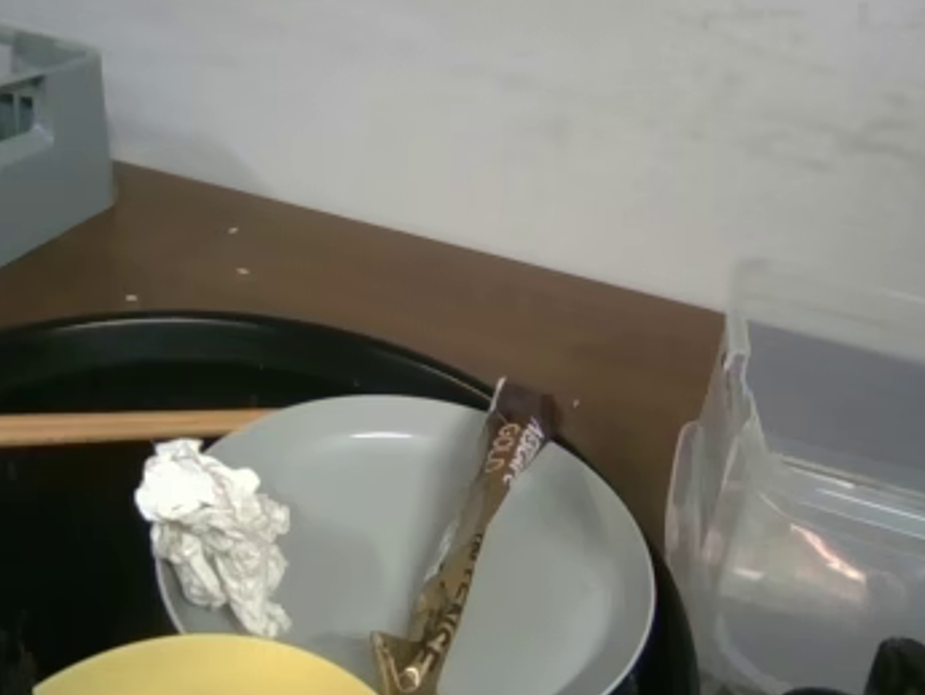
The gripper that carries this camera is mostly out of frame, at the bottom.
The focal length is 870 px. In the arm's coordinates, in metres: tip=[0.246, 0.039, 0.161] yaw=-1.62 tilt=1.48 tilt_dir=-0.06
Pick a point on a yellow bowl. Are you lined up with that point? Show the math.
Yellow bowl: at (215, 666)
Going straight down, the gripper lands: below the image
Offset right in the image ≈ -0.046 m
Offset up in the image ≈ 0.102 m
Image right, in the arm's axes = (cos(yaw), sin(yaw)) = (cos(-1.62), sin(-1.62)) = (-0.049, -0.999)
Image up, in the arm's axes = (-sin(yaw), cos(yaw)) = (0.999, -0.049)
Move = offset right × image right + offset up × image up = -0.046 × (-0.049, -0.999) + 0.102 × (0.999, -0.049) = (0.104, 0.041) m
Goal = tip + move = (0.246, 0.039) + (0.104, 0.041) = (0.350, 0.080) m
Distance to move = √(0.104² + 0.041²) = 0.112 m
Lined up (within 0.02 m)? 0.112 ≥ 0.02, so no
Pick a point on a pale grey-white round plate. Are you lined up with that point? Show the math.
Pale grey-white round plate: at (357, 476)
Going straight down, the gripper lands: below the image
Offset right in the image ≈ -0.015 m
Offset up in the image ≈ 0.244 m
Image right, in the arm's axes = (cos(yaw), sin(yaw)) = (cos(-1.62), sin(-1.62)) = (-0.049, -0.999)
Image up, in the arm's axes = (-sin(yaw), cos(yaw)) = (0.999, -0.049)
Move = offset right × image right + offset up × image up = -0.015 × (-0.049, -0.999) + 0.244 × (0.999, -0.049) = (0.244, 0.003) m
Goal = tip + move = (0.246, 0.039) + (0.244, 0.003) = (0.490, 0.042) m
Distance to move = √(0.244² + 0.003²) = 0.244 m
Lined up (within 0.02 m)? 0.244 ≥ 0.02, so no
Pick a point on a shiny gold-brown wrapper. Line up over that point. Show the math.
Shiny gold-brown wrapper: at (467, 546)
Going straight down, the gripper lands: below the image
Offset right in the image ≈ 0.030 m
Offset up in the image ≈ 0.182 m
Image right, in the arm's axes = (cos(yaw), sin(yaw)) = (cos(-1.62), sin(-1.62)) = (-0.049, -0.999)
Image up, in the arm's axes = (-sin(yaw), cos(yaw)) = (0.999, -0.049)
Move = offset right × image right + offset up × image up = 0.030 × (-0.049, -0.999) + 0.182 × (0.999, -0.049) = (0.180, -0.039) m
Goal = tip + move = (0.246, 0.039) + (0.180, -0.039) = (0.426, 0.000) m
Distance to move = √(0.180² + (-0.039)²) = 0.184 m
Lined up before moving (within 0.02 m)? 0.184 ≥ 0.02, so no
